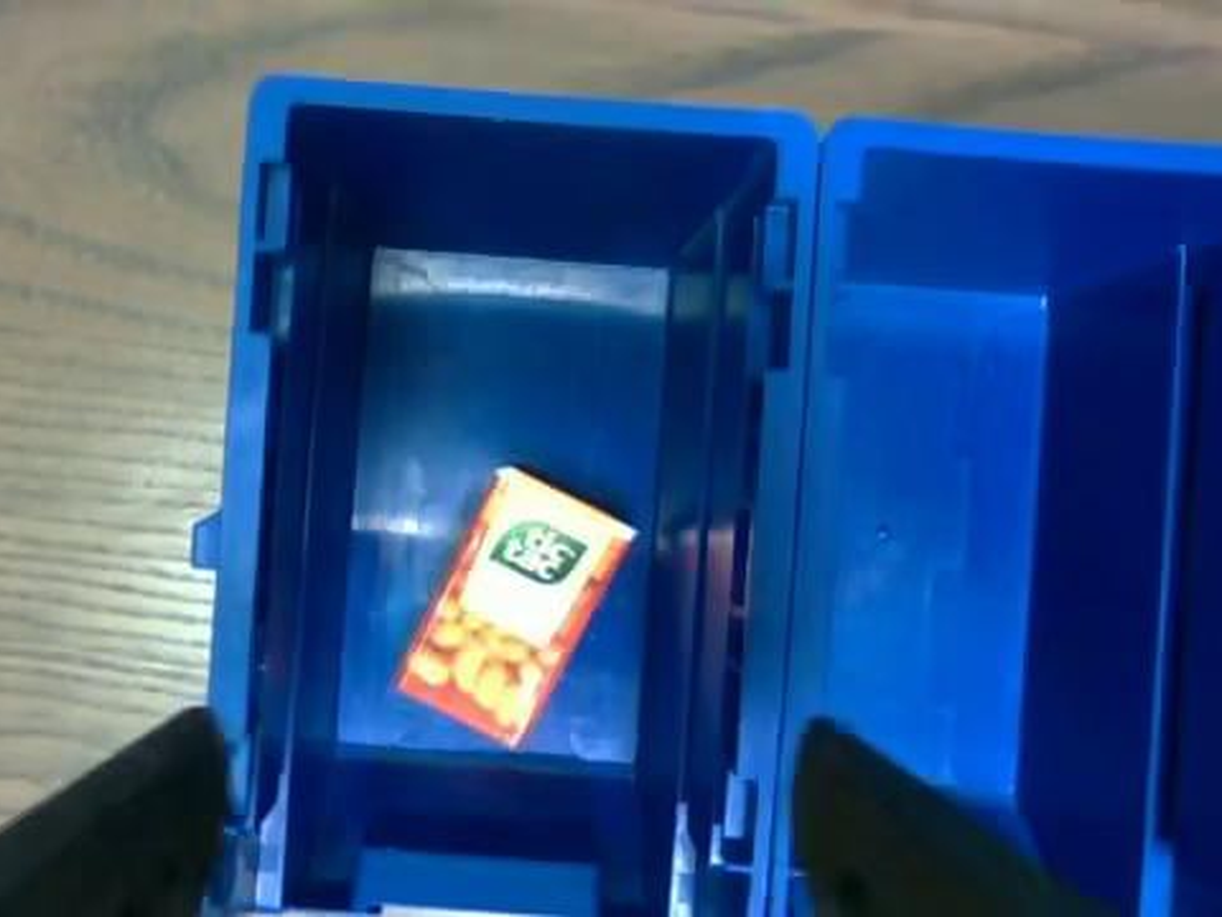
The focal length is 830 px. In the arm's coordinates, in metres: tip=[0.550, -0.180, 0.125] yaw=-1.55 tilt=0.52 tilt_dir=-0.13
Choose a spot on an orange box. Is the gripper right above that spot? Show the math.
Orange box: pixel (546, 546)
Going straight down, the gripper lands at: (481, 633)
Gap right in the image ~ 0.014 m
Gap up in the image ~ 0.021 m
Image right, in the arm's axes = (cos(yaw), sin(yaw)) = (cos(-1.55), sin(-1.55)) = (0.021, -1.000)
Image up, in the arm's axes = (-sin(yaw), cos(yaw)) = (1.000, 0.021)
Move = gap right * image right + gap up * image up = 0.014 * (0.021, -1.000) + 0.021 * (1.000, 0.021) = (0.021, -0.014) m
Goal = tip + move = (0.550, -0.180) + (0.021, -0.014) = (0.571, -0.194) m
Distance to move = sqrt(0.021**2 + (-0.014)**2) = 0.025 m
Lined up (within 0.02 m)? 0.025 >= 0.02, so no
